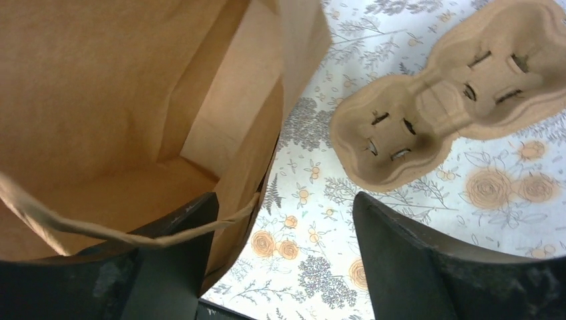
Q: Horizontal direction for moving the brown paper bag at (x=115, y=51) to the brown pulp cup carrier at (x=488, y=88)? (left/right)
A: Right
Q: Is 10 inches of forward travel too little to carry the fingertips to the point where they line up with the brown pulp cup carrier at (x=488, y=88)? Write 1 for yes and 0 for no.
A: 0
